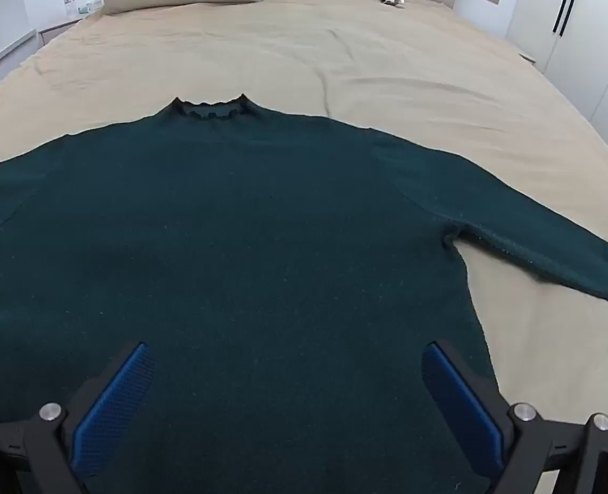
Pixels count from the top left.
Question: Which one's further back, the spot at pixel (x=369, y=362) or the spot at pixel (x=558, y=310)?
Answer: the spot at pixel (x=558, y=310)

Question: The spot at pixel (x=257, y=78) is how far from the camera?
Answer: roughly 454 millimeters

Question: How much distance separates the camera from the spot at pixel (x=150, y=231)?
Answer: roughly 245 millimeters

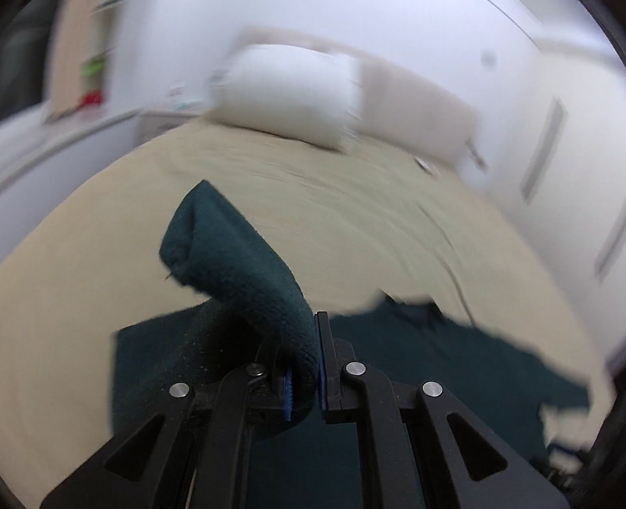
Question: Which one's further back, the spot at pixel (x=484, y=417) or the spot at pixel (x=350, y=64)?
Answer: the spot at pixel (x=350, y=64)

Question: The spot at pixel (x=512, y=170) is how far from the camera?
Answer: roughly 1651 millimeters

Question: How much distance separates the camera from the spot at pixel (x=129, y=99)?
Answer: roughly 1028 millimeters

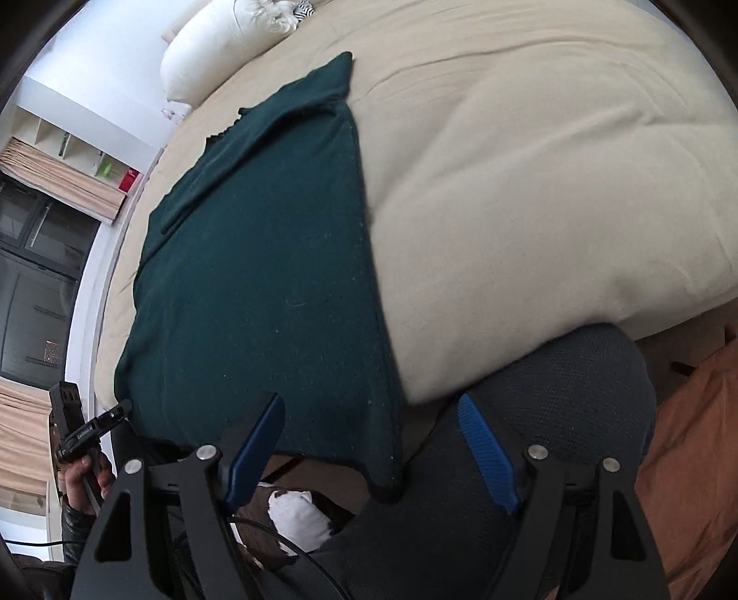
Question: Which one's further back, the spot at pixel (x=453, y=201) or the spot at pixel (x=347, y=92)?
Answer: the spot at pixel (x=347, y=92)

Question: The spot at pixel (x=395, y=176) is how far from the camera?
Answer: roughly 146 millimeters

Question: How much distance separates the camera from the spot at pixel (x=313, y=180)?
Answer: roughly 175 millimeters

